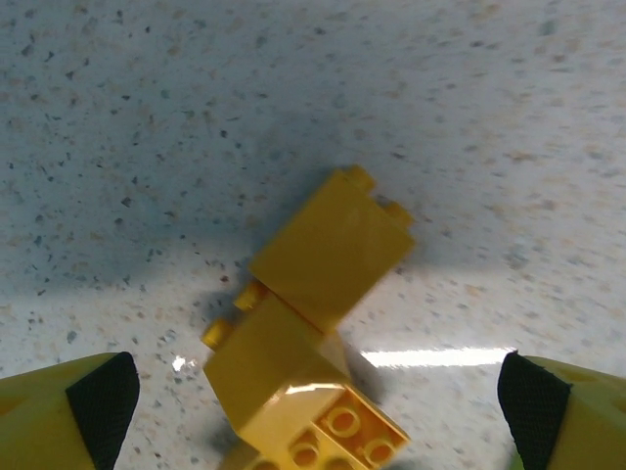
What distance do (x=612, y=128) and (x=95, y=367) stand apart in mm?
161

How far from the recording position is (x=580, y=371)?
0.079 metres

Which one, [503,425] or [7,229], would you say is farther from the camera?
[503,425]

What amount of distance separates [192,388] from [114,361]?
52mm

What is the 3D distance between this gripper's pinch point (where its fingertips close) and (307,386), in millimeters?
8

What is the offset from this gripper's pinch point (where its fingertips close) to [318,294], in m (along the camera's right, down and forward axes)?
(0.000, -0.017, 0.017)

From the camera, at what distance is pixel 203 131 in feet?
0.374

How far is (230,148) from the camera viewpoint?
11.5 centimetres

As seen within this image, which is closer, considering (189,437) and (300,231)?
(300,231)

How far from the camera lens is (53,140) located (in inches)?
4.40

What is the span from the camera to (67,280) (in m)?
0.120

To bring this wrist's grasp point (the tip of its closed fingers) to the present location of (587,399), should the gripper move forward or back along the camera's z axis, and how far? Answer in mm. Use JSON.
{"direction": "back", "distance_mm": 27}

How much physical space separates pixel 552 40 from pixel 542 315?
90 millimetres

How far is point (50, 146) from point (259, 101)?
6.4 cm

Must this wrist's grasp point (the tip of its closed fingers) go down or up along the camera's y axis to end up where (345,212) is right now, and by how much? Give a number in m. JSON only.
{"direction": "up", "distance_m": 0.040}

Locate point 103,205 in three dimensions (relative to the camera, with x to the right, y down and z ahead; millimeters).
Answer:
(-65, -9, 116)

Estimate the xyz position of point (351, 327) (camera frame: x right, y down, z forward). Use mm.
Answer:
(13, 32, 129)

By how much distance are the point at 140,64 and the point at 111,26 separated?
0.040 feet

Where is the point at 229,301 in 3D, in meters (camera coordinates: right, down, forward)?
(-0.027, 0.022, 0.125)

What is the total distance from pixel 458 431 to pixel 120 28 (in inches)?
6.84

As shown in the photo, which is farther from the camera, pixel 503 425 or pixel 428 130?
pixel 503 425

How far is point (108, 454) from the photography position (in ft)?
0.270

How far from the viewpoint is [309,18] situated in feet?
0.359

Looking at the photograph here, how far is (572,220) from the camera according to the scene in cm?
12.6

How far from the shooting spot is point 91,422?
0.076 m
